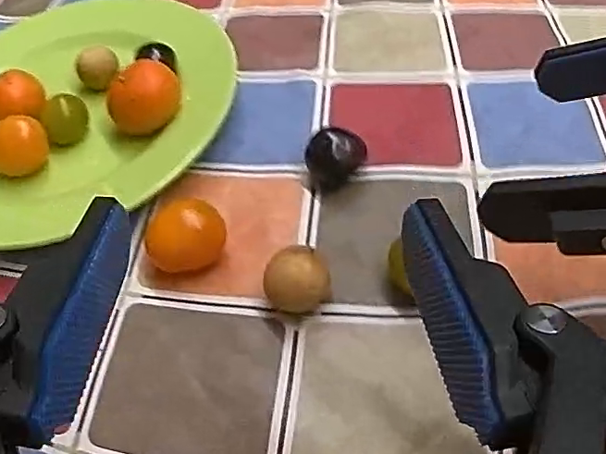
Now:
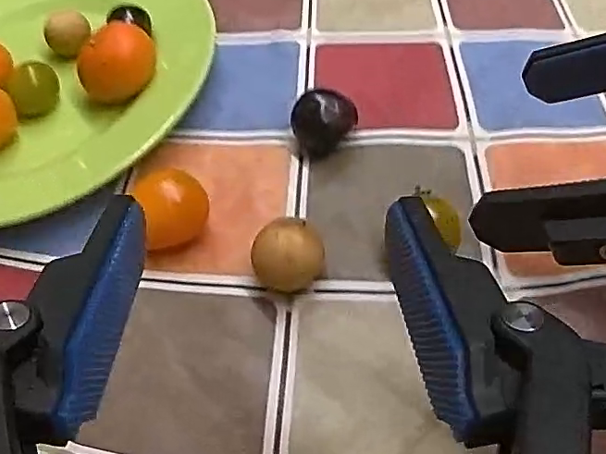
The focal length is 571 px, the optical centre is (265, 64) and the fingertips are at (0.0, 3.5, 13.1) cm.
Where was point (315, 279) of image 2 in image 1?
[321, 303]
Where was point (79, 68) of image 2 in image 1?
[108, 102]
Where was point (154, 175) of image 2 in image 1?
[177, 204]
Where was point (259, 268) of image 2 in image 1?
[270, 291]
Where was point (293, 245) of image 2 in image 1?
[303, 271]
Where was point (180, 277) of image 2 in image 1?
[198, 298]
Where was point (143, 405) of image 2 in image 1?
[157, 412]
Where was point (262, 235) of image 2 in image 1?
[274, 261]
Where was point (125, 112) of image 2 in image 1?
[151, 144]
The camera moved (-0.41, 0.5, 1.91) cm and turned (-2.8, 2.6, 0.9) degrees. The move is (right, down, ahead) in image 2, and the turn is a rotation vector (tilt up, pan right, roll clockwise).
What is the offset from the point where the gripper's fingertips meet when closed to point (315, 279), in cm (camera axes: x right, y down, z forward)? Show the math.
Same point in image 1: (321, 303)
Lens distortion: too large to triangulate
Depth by eye ≈ 19.2 cm
Right of the camera ≈ 1.8 cm
Down from the camera ≈ 7.7 cm
Offset = (right, down, depth) − fingertips = (1.8, 7.7, 19.2) − (0.0, 3.5, 13.1) = (1.8, 4.2, 6.1) cm
Between the fingers? no
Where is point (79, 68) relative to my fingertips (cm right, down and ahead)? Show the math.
Same point in image 1: (108, 102)
Lens distortion: small
With the camera's turn undone = (108, 102) rotated by (2.8, -2.6, -0.9) degrees = (81, 77)
Parallax in y = 77 − 68 = 9 px, too small to triangulate
Depth by eye ≈ 27.0 cm
Right of the camera ≈ -9.1 cm
Down from the camera ≈ 0.2 cm
Offset = (right, down, depth) − fingertips = (-9.1, 0.2, 27.0) − (0.0, 3.5, 13.1) = (-9.1, -3.3, 13.9) cm
Between the fingers? no
